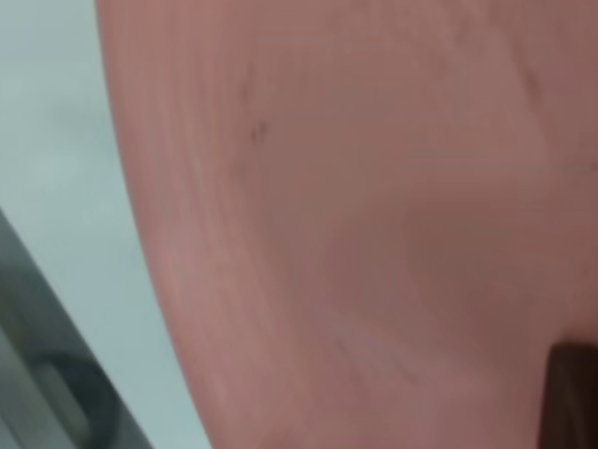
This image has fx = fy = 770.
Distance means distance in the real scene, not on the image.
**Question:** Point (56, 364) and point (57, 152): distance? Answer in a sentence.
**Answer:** The actual distance between point (56, 364) and point (57, 152) is close to 44.1 cm.

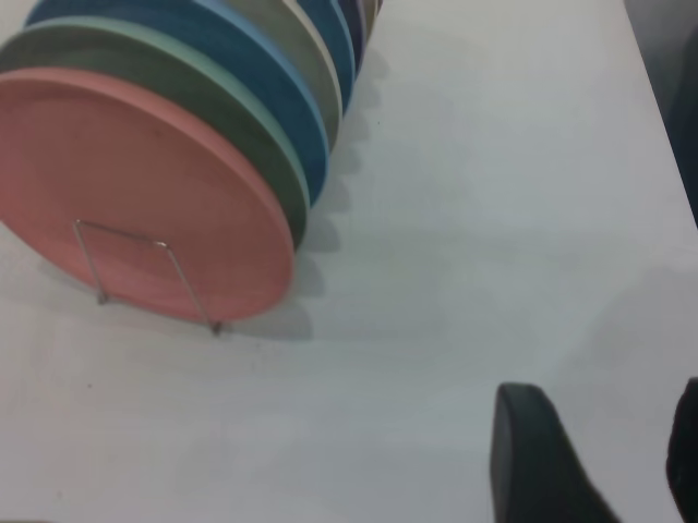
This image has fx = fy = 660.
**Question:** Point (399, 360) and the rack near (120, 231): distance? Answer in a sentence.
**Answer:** The actual distance between point (399, 360) and the rack near (120, 231) is close to 20.0 cm.

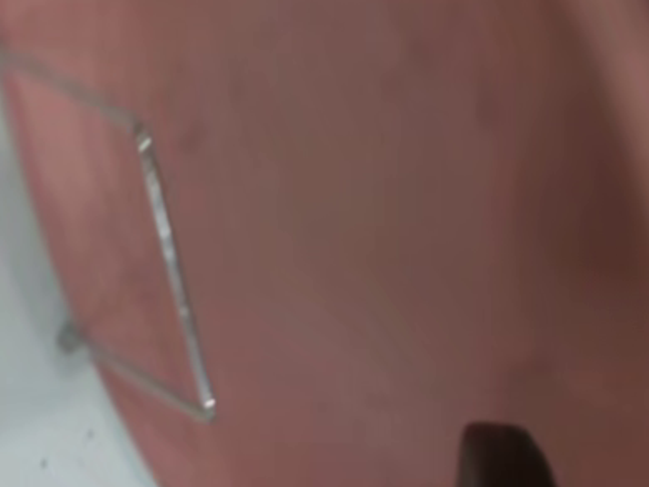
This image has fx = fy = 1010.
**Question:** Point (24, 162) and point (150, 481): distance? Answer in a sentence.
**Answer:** The actual distance between point (24, 162) and point (150, 481) is close to 10.7 cm.

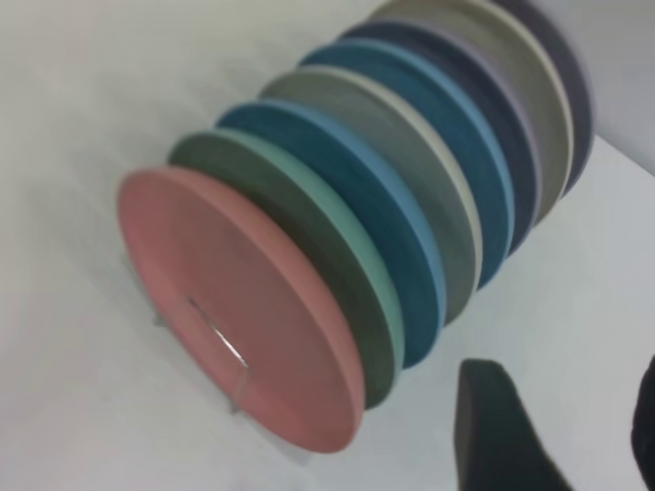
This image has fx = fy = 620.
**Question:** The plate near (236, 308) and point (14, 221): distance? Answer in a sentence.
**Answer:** The actual distance between the plate near (236, 308) and point (14, 221) is close to 20.0 cm.

